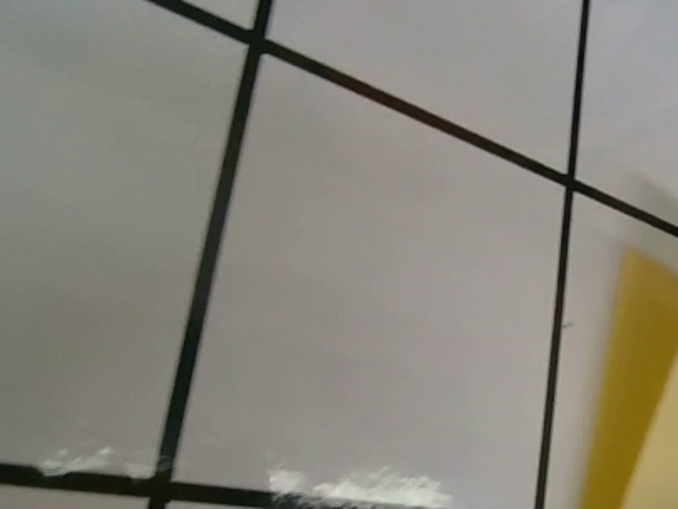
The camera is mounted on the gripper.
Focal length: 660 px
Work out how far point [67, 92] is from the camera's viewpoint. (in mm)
138 mm.
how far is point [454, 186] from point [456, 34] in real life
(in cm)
4.4 cm
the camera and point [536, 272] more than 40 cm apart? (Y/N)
N
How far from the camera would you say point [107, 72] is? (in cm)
Close to 14.2 cm.
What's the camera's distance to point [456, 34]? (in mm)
The camera is 186 mm from point [456, 34].
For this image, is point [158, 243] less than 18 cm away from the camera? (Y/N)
Y
